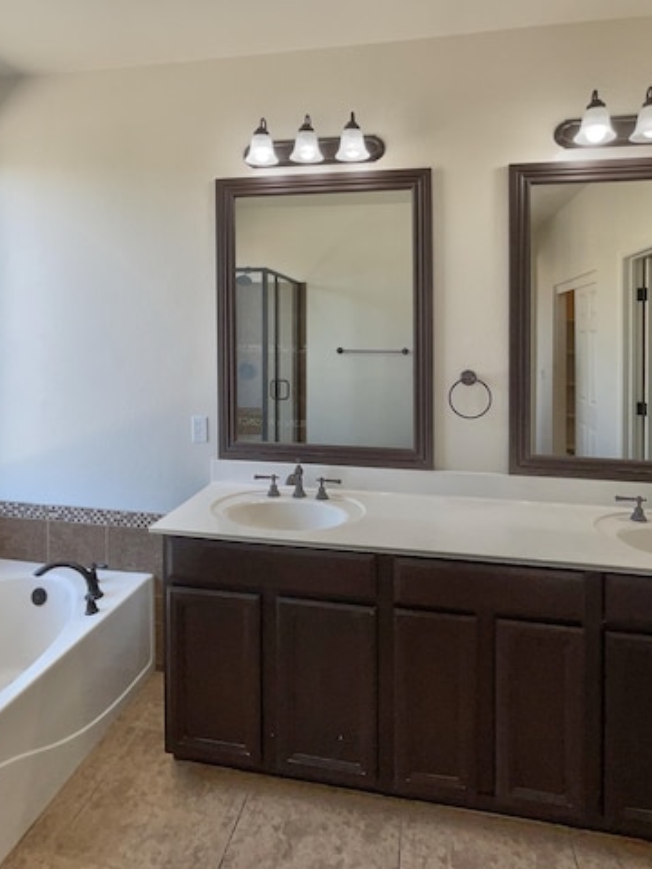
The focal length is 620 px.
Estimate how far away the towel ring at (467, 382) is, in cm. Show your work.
Edge pixels: (470, 369), (470, 420)
Physical span ≈ 20.0 cm
Apparent span = 420 − 369 = 51 px
Distance = focal length × physical span ÷ apparent span = 620 × 20.0 ÷ 51 = 243.1 cm
